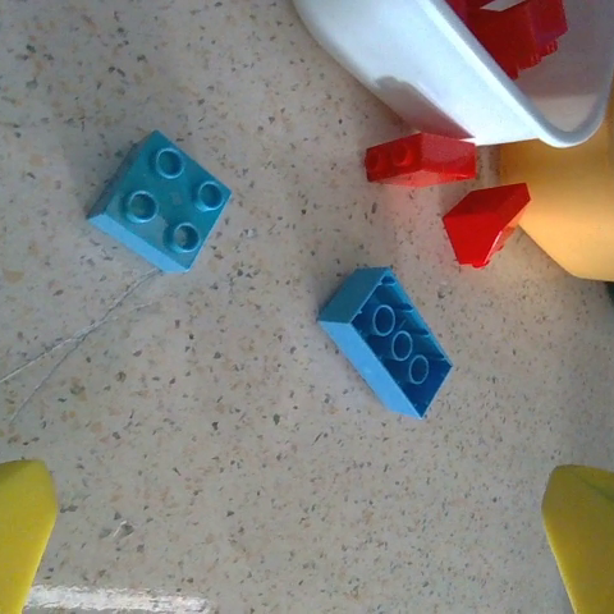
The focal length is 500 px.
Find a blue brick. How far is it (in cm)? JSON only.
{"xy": [371, 319], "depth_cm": 20.2}
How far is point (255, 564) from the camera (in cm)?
19.8
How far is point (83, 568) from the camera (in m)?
0.159
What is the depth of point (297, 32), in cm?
20.1
